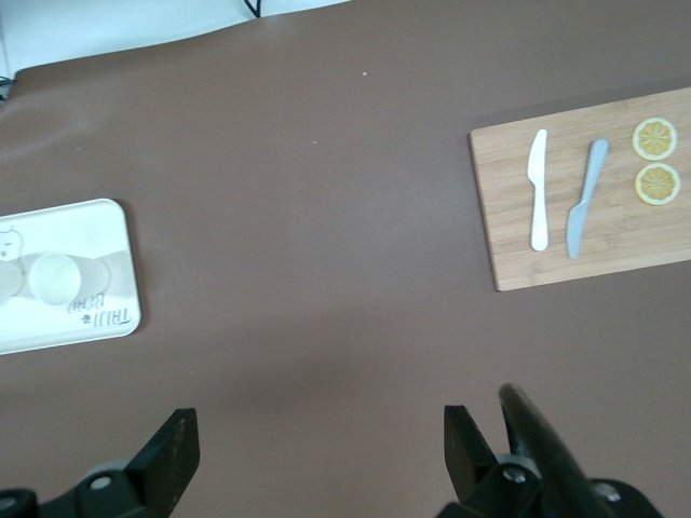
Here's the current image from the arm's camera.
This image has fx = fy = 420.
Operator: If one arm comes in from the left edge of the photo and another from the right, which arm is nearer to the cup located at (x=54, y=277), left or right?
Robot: left
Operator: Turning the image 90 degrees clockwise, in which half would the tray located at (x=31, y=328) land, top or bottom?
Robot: top
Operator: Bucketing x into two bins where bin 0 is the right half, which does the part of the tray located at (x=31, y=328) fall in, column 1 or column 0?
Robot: column 1
